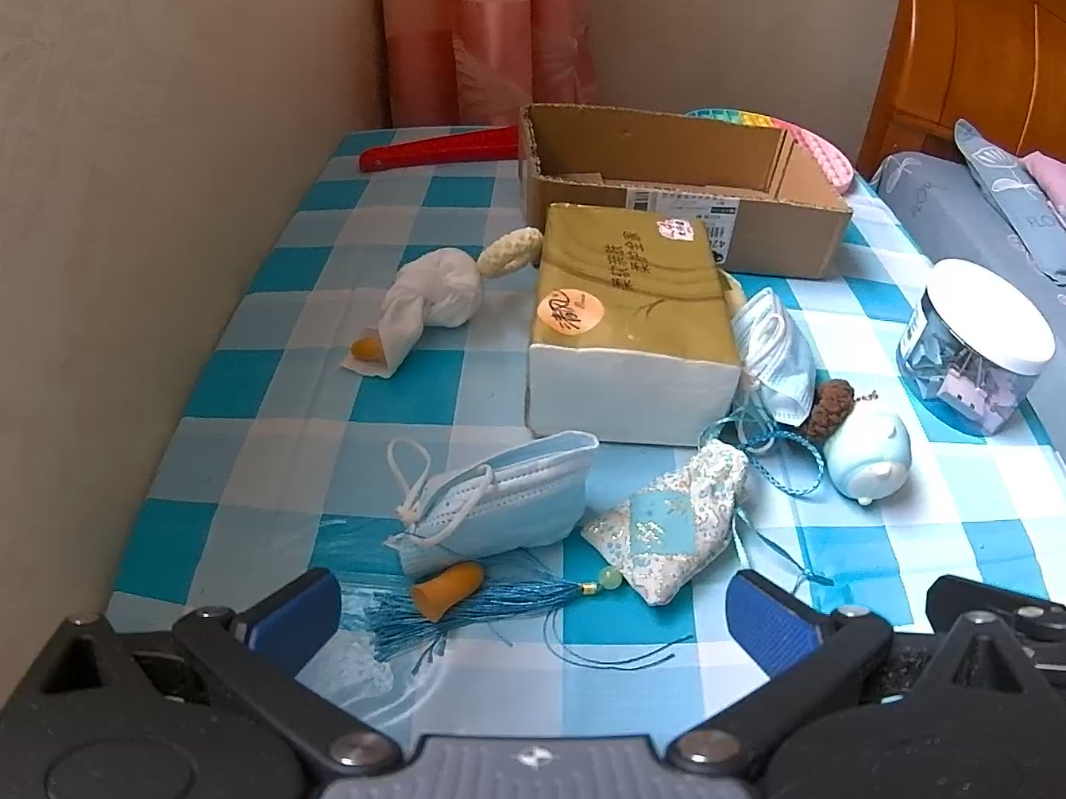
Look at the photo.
- If the blue-and-white checked cloth at (278, 447) were pushed a little toward the left edge of the frame, would it get farther from the centre?
- yes
- Is the blue-and-white checked cloth at (278, 447) closer to the image's right edge than to its left edge?
- no
